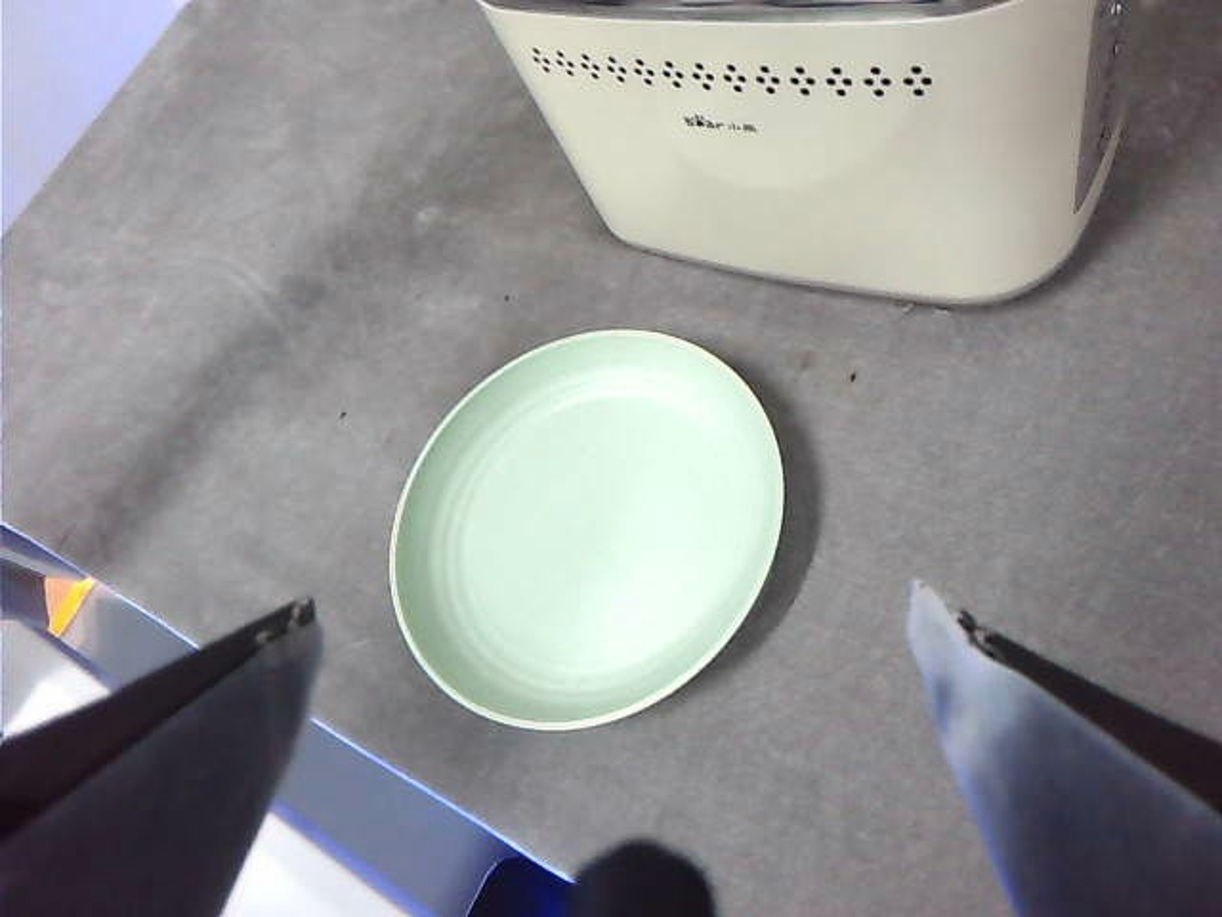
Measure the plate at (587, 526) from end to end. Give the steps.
True size ~ 19.7 cm
Endpoints: (452, 698), (721, 361)
Apparent size = sqrt((721 - 452)**2 + (698 - 361)**2) = 431 px
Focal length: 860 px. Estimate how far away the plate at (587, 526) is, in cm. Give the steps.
Distance from the camera = focal length * true size / apparent size = 860 * 19.7 / 431 = 39.3 cm
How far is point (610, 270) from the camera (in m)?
0.494
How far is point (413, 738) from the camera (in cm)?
40.9
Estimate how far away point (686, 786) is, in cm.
35.5
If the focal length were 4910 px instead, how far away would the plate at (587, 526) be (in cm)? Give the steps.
Distance from the camera = focal length * true size / apparent size = 4910 * 19.7 / 431 = 224.4 cm
